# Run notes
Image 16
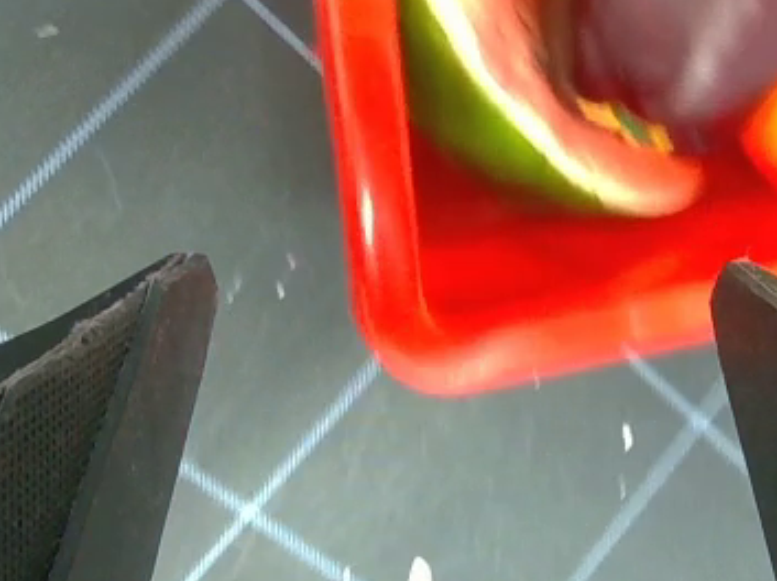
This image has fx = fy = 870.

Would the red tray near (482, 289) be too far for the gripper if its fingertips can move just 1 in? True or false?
True
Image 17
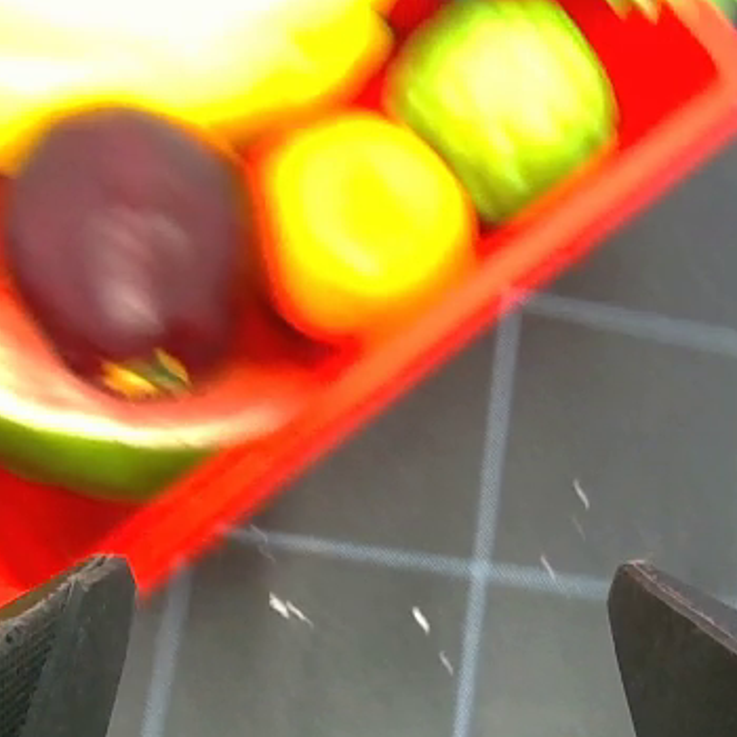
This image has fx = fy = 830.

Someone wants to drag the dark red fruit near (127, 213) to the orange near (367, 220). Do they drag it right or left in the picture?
Right
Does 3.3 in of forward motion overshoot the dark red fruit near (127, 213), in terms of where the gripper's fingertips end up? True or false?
False
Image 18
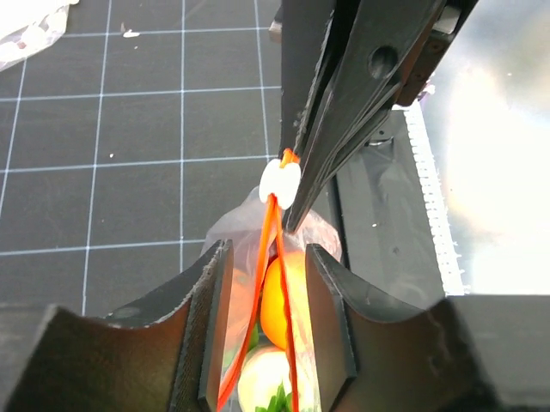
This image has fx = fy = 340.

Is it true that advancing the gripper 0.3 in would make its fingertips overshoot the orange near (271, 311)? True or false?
False
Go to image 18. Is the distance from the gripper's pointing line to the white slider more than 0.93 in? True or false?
True
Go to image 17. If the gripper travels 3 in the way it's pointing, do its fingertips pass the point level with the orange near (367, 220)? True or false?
False
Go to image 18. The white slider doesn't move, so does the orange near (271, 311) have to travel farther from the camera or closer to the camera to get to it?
Closer
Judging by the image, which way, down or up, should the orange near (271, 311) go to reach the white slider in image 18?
Up
